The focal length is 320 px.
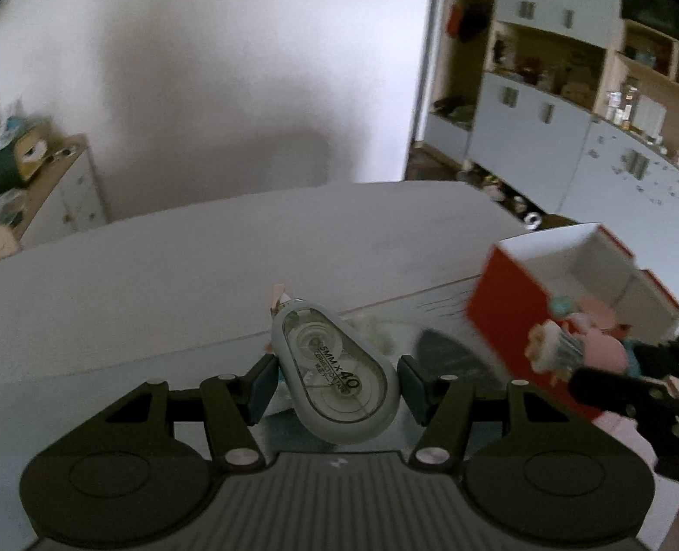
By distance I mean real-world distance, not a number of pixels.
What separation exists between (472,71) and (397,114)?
1782 mm

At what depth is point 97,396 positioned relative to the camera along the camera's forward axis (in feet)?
0.749

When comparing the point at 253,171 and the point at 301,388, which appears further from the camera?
the point at 253,171

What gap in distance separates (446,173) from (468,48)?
1242mm

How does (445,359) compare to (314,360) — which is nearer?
(314,360)

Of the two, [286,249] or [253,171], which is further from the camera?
[253,171]

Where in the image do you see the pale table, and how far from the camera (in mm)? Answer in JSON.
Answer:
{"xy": [254, 264], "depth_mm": 407}

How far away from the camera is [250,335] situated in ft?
1.061

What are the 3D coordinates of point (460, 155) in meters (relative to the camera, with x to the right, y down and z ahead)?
(1.056, -1.067, 2.512)

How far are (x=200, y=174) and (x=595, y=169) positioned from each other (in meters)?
2.075

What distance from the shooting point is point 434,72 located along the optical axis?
2415mm

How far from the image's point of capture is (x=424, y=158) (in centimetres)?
281.3

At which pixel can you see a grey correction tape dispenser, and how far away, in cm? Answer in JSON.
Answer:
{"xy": [335, 375], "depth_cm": 12.8}

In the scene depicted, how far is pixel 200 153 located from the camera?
972 millimetres

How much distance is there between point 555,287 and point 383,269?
0.271 meters

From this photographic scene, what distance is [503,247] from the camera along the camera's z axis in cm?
29.4

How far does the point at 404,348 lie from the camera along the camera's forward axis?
32.2 centimetres

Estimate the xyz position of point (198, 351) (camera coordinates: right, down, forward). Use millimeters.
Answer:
(-144, 76, 295)

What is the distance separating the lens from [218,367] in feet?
0.928
